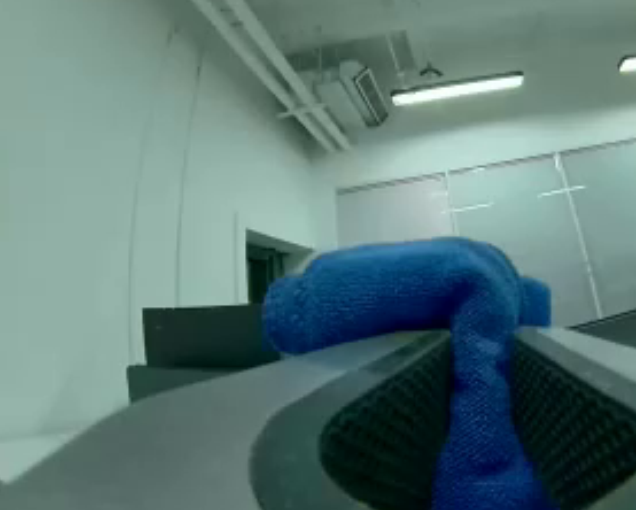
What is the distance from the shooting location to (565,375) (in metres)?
0.068

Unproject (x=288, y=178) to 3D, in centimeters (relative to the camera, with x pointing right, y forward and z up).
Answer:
(-29.1, 331.8, 68.9)

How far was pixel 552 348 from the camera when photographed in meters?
0.076

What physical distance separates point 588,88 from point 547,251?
1930mm

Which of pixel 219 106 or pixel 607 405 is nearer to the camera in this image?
pixel 607 405

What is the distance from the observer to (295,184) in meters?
3.418

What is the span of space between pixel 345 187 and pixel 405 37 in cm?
164.2

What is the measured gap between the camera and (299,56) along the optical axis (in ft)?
10.296

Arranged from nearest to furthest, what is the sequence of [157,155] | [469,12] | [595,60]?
[157,155] < [469,12] < [595,60]

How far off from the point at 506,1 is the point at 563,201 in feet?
6.539

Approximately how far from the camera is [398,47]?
3.064m

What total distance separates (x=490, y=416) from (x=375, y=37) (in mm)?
3525

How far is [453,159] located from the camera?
319.8cm

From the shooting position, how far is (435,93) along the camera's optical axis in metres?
2.554

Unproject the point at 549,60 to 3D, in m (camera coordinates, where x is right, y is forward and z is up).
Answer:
(2.405, 2.796, 2.111)

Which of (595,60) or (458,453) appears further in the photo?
(595,60)

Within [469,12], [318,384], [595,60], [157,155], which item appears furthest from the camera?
[595,60]

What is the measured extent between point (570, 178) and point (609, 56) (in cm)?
169.7

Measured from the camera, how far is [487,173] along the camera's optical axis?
304.3 cm

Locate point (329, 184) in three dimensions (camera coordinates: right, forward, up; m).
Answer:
(0.099, 3.713, 0.718)

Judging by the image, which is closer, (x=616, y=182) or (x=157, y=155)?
(x=157, y=155)

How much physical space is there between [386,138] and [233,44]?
1917mm

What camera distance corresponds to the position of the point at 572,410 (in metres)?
0.066
